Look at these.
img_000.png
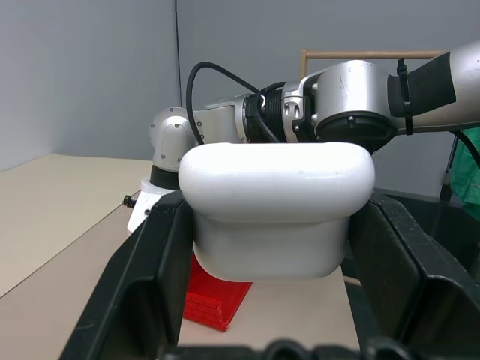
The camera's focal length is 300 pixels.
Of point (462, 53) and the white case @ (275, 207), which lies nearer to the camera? The white case @ (275, 207).
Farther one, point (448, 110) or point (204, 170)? Point (448, 110).
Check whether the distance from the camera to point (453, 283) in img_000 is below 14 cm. Yes.
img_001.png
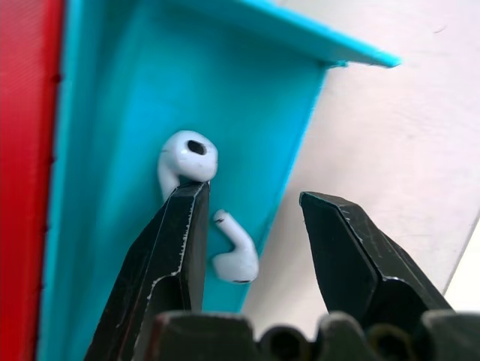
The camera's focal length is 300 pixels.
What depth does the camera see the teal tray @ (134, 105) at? About 8.7 cm.
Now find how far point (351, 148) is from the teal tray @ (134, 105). About 8.0 cm.
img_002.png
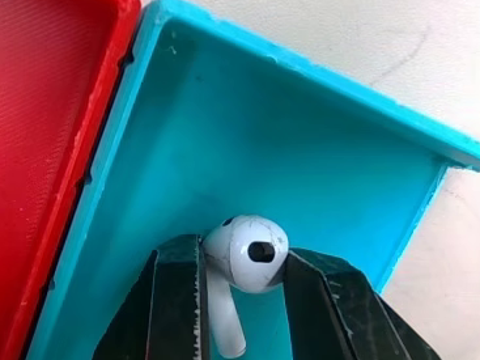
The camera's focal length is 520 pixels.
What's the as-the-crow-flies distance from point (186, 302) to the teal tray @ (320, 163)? About 5.2 cm.
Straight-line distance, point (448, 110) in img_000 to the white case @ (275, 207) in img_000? About 23.4 cm.
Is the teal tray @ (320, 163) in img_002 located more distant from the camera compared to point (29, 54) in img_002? Yes.
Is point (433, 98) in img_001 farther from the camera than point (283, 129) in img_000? No.
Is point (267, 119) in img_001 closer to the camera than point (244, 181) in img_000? No.
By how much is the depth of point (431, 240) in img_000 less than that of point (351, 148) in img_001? 4.9 cm.
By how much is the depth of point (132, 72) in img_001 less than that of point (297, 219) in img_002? 3.0 cm.
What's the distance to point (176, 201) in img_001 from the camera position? About 8.0 cm.
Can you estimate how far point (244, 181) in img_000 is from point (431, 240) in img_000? About 4.5 cm.
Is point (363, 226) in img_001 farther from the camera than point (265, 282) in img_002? No.
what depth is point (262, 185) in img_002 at About 10.9 cm.
